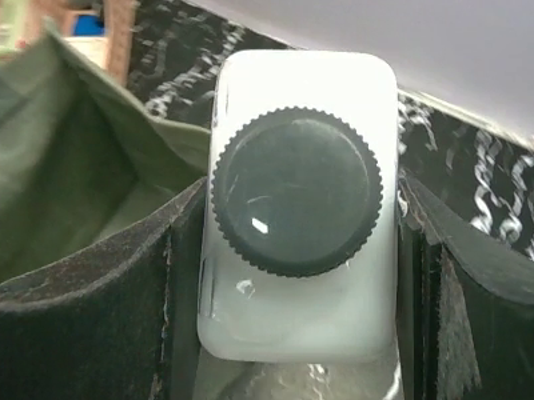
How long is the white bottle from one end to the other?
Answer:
7.4 centimeters
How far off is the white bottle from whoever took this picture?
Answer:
10.5 centimeters
